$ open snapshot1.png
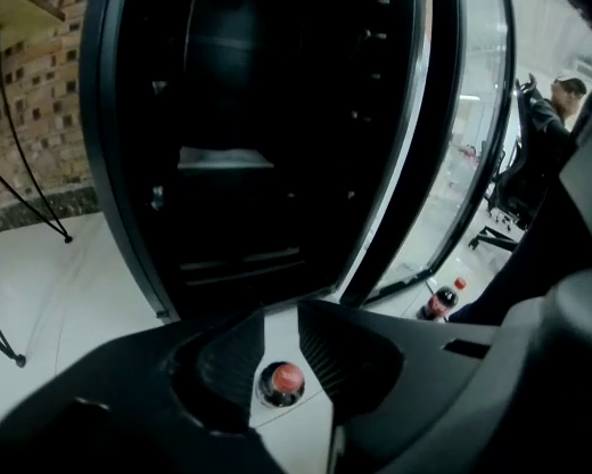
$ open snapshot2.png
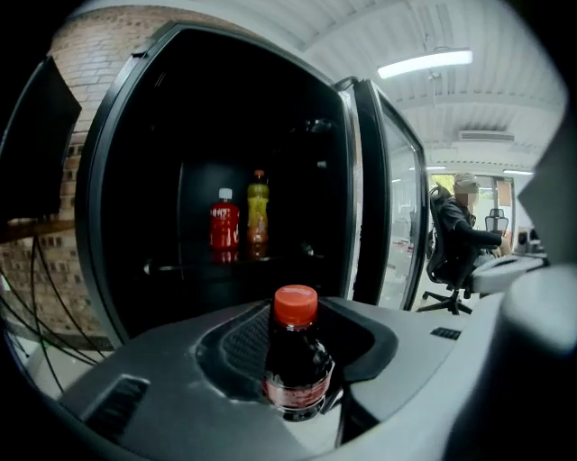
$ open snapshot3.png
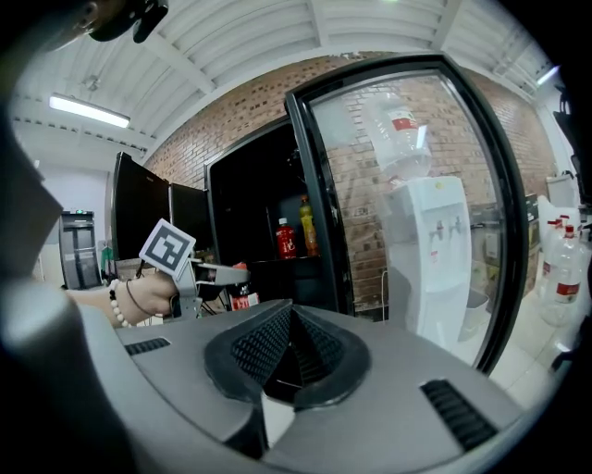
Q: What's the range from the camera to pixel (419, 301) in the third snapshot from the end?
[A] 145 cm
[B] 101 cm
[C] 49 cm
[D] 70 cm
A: [C]
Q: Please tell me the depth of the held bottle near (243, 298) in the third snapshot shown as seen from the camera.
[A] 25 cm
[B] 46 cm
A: [A]
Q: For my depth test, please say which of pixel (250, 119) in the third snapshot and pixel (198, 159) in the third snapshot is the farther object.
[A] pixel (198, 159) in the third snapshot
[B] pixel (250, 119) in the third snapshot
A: [A]
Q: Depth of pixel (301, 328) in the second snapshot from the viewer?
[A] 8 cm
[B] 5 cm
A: [A]
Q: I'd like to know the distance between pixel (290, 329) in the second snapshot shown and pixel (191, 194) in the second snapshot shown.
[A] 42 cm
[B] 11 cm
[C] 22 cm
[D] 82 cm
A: [A]
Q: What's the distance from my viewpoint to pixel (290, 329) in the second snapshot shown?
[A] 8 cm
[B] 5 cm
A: [A]
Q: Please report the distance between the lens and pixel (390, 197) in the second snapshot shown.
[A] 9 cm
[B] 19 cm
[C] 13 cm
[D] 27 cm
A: [B]
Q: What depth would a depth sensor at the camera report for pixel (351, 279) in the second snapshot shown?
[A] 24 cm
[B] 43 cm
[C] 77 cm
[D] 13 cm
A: [A]
